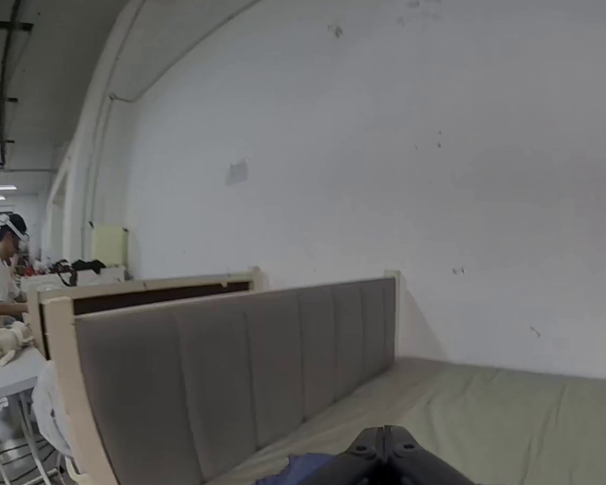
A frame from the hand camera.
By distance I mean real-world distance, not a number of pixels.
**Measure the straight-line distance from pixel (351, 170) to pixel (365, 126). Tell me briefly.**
It comes to 229 mm.

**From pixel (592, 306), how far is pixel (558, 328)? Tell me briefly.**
About 165 mm apart.

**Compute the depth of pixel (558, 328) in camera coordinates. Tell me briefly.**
It's about 817 mm away.

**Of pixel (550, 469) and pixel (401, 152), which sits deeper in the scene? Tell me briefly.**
Pixel (401, 152) is the farther one.

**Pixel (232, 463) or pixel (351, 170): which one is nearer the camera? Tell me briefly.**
Should be pixel (232, 463).

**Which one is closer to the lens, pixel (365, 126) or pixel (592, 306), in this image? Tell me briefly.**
That would be pixel (592, 306).

